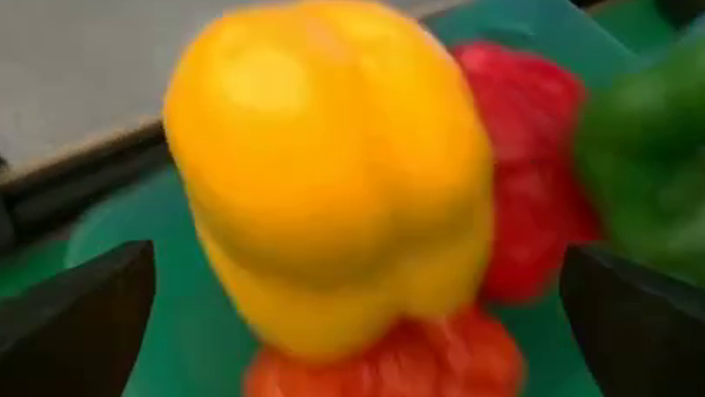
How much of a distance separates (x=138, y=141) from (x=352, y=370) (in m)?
0.143

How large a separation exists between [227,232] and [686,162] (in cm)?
9.9

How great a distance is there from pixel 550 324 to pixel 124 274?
6.61 inches

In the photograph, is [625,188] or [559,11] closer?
[625,188]

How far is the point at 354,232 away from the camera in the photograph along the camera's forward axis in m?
0.094

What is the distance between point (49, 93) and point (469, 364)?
1.297 m

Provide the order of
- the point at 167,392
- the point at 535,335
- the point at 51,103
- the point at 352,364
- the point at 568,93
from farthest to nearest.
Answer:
the point at 51,103 > the point at 535,335 > the point at 167,392 > the point at 568,93 > the point at 352,364

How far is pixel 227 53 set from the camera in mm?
92

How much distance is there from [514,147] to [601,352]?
0.064 metres

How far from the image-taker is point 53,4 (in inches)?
50.84

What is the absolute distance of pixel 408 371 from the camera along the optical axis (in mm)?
120

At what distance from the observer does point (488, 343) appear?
12.0 cm

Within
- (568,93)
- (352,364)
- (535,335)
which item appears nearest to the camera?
(352,364)

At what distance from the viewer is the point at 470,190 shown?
10.2 centimetres

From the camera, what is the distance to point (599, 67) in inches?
8.04

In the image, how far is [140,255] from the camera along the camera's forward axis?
94 mm

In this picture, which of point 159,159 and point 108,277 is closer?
point 108,277

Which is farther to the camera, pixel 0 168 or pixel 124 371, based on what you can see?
pixel 0 168

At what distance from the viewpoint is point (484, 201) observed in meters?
0.109

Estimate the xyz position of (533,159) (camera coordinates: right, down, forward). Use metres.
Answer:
(0.046, -0.010, 0.149)

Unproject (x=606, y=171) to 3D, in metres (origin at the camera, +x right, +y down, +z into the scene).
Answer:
(0.058, -0.006, 0.133)

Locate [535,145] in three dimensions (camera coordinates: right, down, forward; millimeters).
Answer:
(48, -14, 151)
